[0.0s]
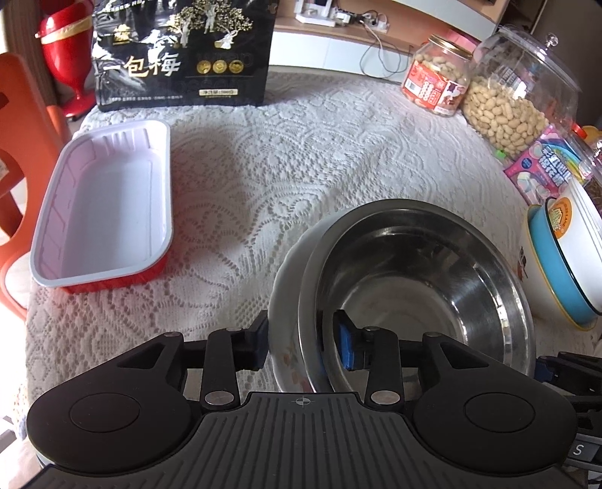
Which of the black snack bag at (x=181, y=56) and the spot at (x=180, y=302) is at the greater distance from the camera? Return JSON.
{"answer": "black snack bag at (x=181, y=56)"}

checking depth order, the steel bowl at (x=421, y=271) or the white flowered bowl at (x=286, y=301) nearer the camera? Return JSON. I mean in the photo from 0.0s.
{"answer": "white flowered bowl"}

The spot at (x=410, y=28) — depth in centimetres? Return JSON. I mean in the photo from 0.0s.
{"answer_cm": 145.5}

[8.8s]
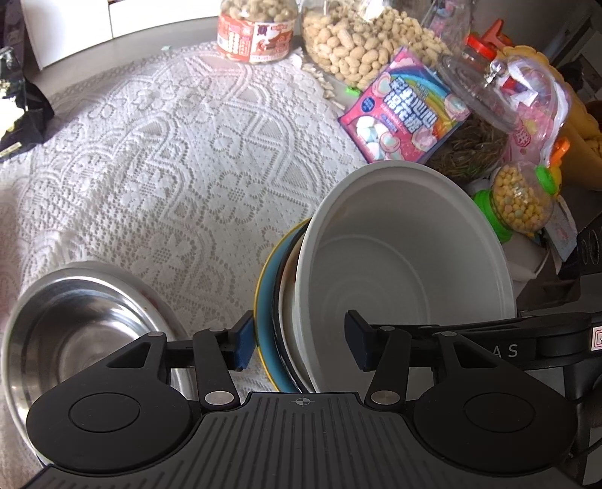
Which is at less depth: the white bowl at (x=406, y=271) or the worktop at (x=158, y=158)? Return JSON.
{"answer": "white bowl"}

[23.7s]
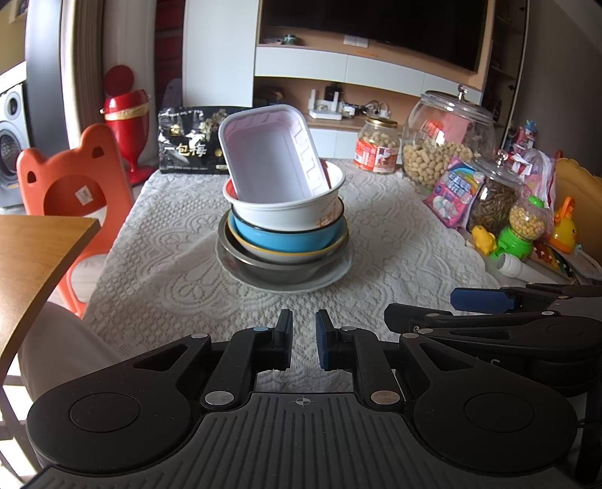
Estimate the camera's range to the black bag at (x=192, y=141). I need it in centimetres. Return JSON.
{"answer_cm": 57.9}

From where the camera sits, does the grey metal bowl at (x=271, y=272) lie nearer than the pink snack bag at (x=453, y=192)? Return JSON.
{"answer": true}

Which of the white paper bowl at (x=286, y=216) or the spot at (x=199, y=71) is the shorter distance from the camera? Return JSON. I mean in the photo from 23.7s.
{"answer": "white paper bowl at (x=286, y=216)"}

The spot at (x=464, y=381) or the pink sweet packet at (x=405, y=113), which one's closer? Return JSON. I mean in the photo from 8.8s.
{"answer": "spot at (x=464, y=381)"}

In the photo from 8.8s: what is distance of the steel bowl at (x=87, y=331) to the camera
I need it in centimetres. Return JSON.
{"answer_cm": 18.4}

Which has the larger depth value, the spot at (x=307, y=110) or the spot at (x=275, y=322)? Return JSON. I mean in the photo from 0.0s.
{"answer": "spot at (x=307, y=110)"}

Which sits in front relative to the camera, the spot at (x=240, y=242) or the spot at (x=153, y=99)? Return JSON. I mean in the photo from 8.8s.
{"answer": "spot at (x=240, y=242)"}

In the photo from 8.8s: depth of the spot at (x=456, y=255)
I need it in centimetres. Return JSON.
{"answer_cm": 16.1}

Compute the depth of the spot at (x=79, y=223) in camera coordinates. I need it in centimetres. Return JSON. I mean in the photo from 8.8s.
{"answer_cm": 21.9}

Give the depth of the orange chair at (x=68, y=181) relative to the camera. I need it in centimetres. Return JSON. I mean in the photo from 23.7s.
{"answer_cm": 51.8}

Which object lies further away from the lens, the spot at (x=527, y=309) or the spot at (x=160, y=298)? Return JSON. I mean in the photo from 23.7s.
{"answer": "spot at (x=160, y=298)"}

